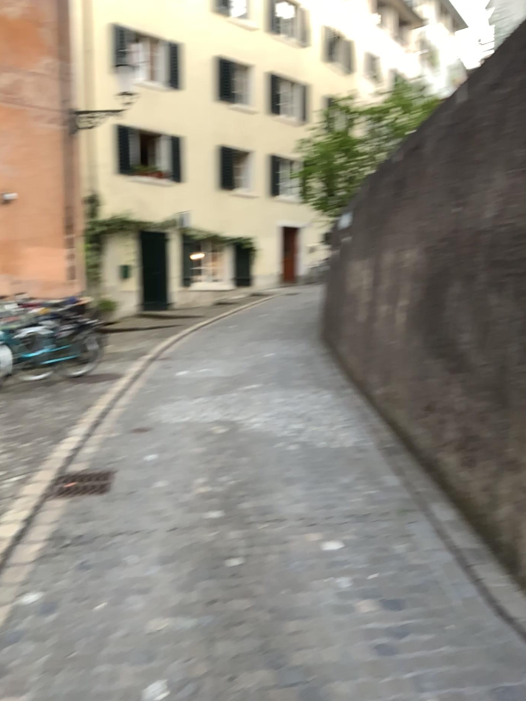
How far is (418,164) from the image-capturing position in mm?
4911

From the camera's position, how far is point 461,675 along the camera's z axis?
224 centimetres

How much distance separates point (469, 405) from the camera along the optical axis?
3.43m

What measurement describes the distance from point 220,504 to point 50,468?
5.03ft

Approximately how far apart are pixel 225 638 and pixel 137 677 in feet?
1.26

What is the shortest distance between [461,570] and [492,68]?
2777 millimetres

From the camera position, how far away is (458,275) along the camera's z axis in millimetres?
3738

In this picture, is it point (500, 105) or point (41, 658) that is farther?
point (500, 105)

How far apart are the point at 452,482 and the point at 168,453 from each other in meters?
2.25

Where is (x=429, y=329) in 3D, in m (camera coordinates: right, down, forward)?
(1.16, -0.15, 4.23)

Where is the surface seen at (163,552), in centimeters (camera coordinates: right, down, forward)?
(-52, 106, 319)

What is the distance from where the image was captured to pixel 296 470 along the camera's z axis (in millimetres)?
4388

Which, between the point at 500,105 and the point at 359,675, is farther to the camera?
the point at 500,105

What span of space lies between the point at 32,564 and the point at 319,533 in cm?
151

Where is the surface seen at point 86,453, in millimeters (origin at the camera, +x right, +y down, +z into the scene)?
(-1410, 828, 4886)

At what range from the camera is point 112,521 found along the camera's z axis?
3594mm

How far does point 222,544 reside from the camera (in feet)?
10.7

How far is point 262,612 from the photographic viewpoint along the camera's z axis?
263 cm

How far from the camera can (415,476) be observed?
4113 mm

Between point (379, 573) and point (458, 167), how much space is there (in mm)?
2531
